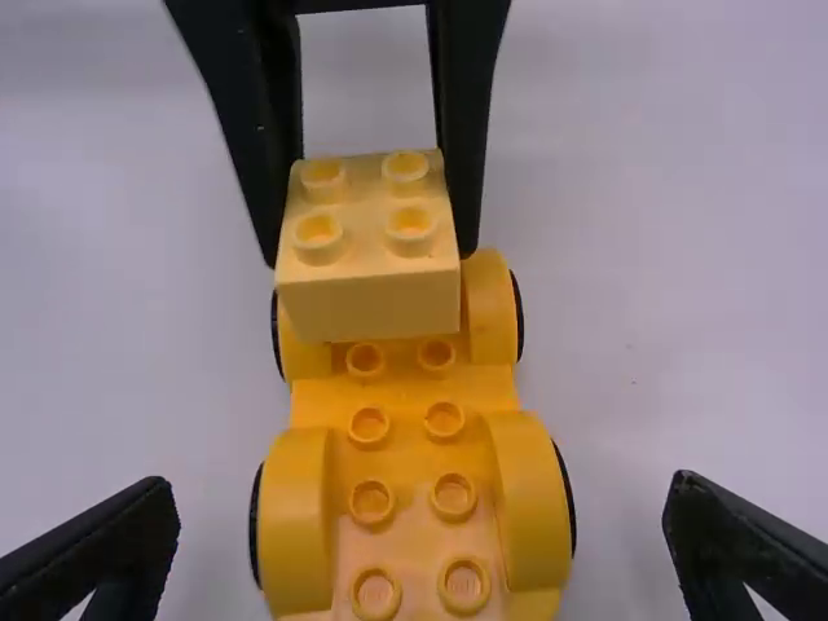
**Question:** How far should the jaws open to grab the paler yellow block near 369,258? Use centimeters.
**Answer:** My estimate is 3.2 centimeters.

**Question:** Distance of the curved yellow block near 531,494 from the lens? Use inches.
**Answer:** It's about 3.5 inches away.

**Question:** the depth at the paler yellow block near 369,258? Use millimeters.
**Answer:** Its depth is about 91 millimeters.

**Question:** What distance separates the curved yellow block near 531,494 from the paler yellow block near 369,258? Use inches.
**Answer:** Somewhere around 2.0 inches.

